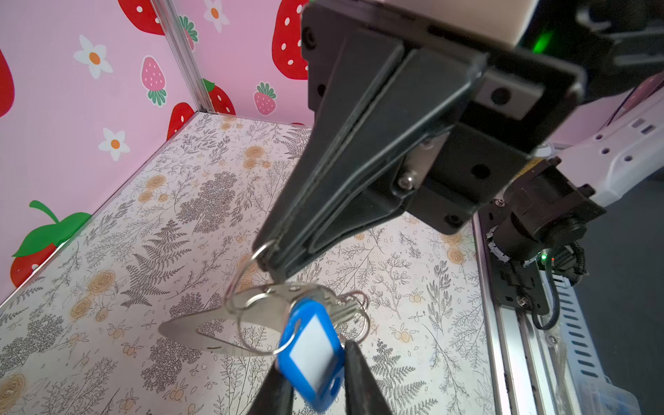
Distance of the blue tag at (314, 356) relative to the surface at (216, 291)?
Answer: 0.35 metres.
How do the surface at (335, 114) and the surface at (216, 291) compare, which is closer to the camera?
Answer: The surface at (335, 114).
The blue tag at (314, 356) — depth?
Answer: 0.07 metres.
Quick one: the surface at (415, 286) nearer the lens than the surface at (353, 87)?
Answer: No.
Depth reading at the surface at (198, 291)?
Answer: 0.36 metres.
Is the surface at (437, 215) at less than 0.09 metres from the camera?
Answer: No.
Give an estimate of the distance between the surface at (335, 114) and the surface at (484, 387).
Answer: 0.38 metres.
